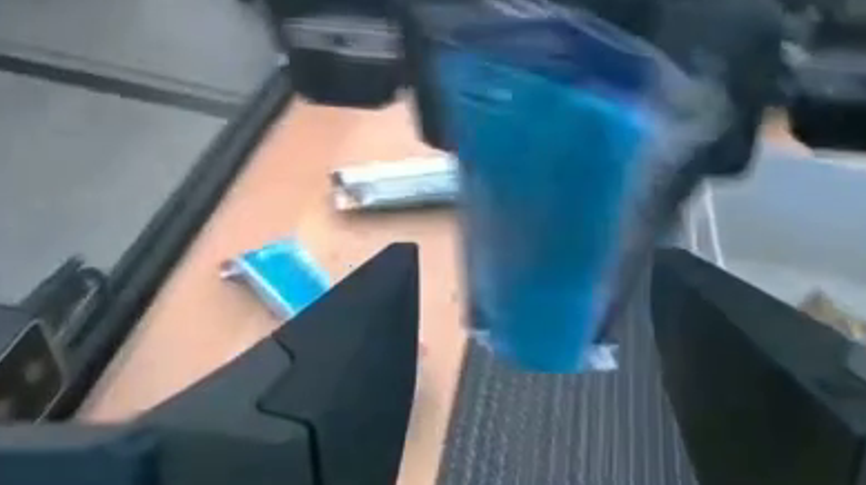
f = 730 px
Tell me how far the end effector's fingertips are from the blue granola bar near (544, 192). about 0.6 in
